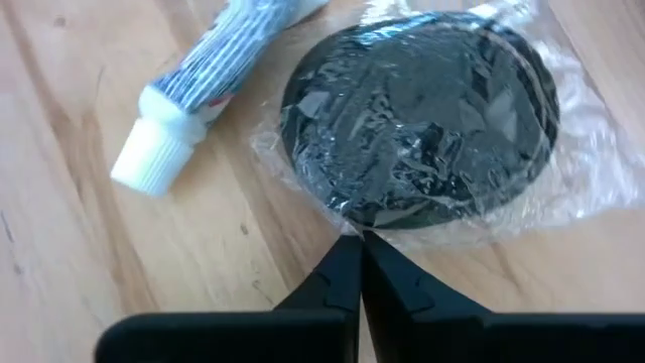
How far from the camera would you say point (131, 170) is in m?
Around 0.088 m

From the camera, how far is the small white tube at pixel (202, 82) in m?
Around 0.087 m

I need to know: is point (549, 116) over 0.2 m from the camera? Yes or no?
No

